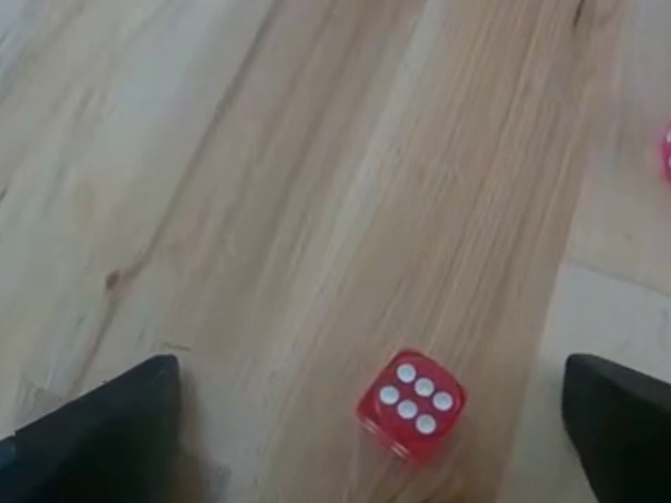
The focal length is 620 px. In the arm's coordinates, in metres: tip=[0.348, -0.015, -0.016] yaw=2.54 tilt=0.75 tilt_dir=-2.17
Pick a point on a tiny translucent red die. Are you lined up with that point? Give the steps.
Tiny translucent red die: at (410, 401)
Spot straight below the gripper: (380, 382)
Gap right in the image ≈ 0.003 m
Gap up in the image ≈ -0.005 m
Image right, in the arm's axes = (cos(yaw), sin(yaw)) = (cos(2.54), sin(2.54)) = (-0.824, 0.566)
Image up, in the arm's axes = (-sin(yaw), cos(yaw)) = (-0.566, -0.824)
Move = gap right * image right + gap up * image up = 0.003 * (-0.824, 0.566) + (-0.005) * (-0.566, -0.824) = (0.000, 0.006) m
Target = tip + move = (0.348, -0.015) + (0.000, 0.006) = (0.348, -0.009) m
Length of the move = sqrt(0.000^2 + 0.006^2) = 0.006 m
Lined up (within 0.02 m)? 0.006 < 0.02, so yes
